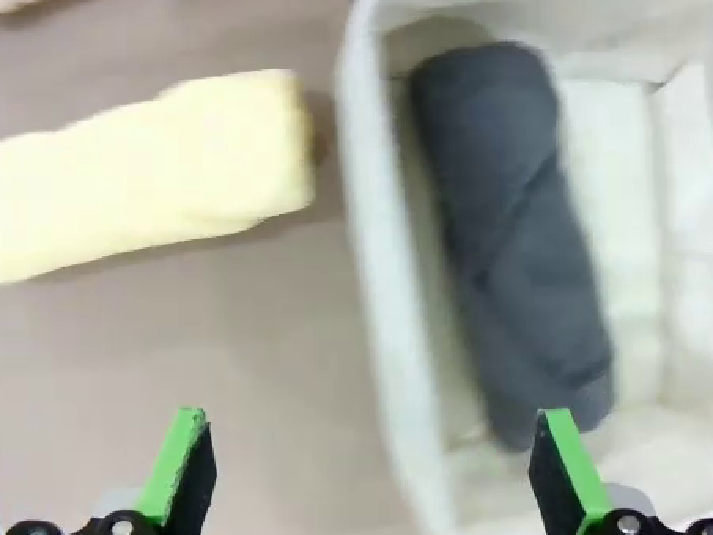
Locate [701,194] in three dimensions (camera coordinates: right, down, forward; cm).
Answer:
(21.8, -4.8, 31.5)

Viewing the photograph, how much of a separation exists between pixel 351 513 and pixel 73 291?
0.765ft

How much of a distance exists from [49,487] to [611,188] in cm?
43.8

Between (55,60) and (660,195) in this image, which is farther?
(660,195)

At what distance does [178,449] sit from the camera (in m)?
0.118

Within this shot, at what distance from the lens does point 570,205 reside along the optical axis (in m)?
0.273

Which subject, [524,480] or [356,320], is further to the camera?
[356,320]

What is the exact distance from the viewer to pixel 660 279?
0.356 m

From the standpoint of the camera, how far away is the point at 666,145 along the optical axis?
333 mm

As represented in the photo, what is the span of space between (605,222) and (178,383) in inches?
11.51

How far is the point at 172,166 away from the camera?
0.259 m

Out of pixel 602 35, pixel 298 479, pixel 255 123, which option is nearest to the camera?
pixel 255 123

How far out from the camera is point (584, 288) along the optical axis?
27.1 cm

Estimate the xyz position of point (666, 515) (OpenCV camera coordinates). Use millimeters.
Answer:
(167, 134, 257)

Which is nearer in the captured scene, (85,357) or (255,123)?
(255,123)

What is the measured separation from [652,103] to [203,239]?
302 mm

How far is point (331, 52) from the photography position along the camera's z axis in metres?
0.325

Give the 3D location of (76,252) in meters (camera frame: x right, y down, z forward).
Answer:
(-0.147, -0.009, 0.276)

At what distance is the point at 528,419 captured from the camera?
0.291 meters

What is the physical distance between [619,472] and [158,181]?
11.86 inches

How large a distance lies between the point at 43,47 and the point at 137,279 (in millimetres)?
164

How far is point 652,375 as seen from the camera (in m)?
0.363

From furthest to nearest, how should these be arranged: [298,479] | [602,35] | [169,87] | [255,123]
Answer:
[298,479] → [169,87] → [602,35] → [255,123]
